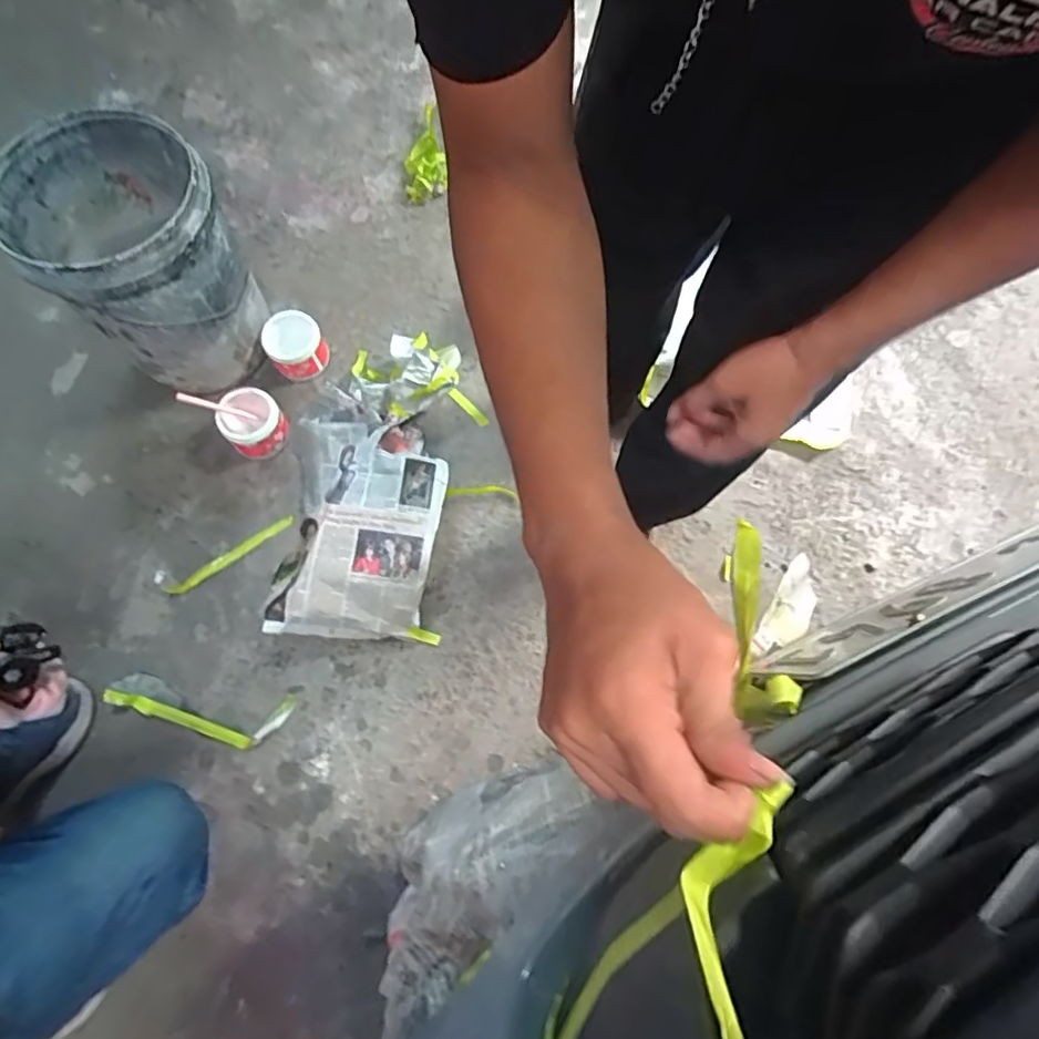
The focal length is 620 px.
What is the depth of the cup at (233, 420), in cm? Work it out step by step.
Edges: (179, 391), (259, 459)
Real size ~ 19.2 cm
Size in the image = sqrt((259 - 179)**2 + (459 - 391)**2) = 105 px
Distance from the camera = focal length * real size / size in the image = 620 * 19.2 / 105 = 113.4 cm
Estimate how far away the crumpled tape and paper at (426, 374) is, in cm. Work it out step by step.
Edges: (358, 351), (487, 424)
Real size ~ 28.4 cm
Size in the image = sqrt((487 - 358)**2 + (424 - 351)**2) = 148 px
Distance from the camera = focal length * real size / size in the image = 620 * 28.4 / 148 = 119.0 cm
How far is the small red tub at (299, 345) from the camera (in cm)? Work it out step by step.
Edges: (294, 309), (294, 382)
Real size ~ 14.1 cm
Size in the image = 382 - 309 = 73 px
Distance from the camera = focal length * real size / size in the image = 620 * 14.1 / 73 = 119.8 cm
